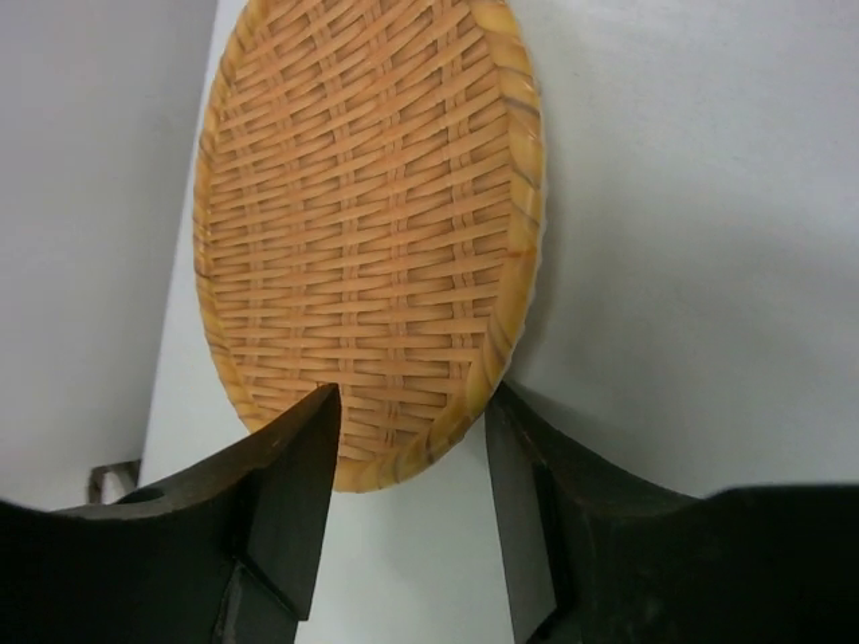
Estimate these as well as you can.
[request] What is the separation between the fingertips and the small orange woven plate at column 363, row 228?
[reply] Estimated at 2.2 inches.
